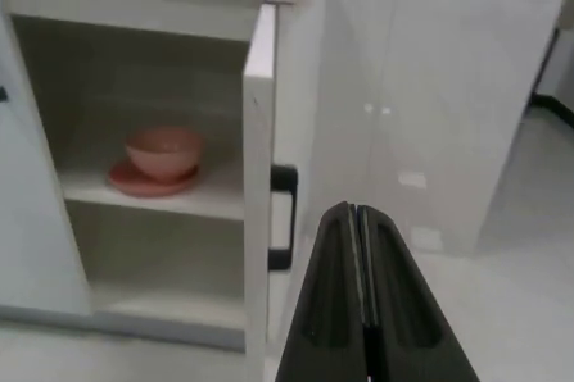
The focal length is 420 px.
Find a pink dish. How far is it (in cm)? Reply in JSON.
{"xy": [130, 181], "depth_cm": 78.2}
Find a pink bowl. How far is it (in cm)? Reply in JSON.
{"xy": [167, 141], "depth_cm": 86.7}
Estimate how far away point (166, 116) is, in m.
1.09
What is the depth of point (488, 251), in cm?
148.5
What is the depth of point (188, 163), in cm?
79.6
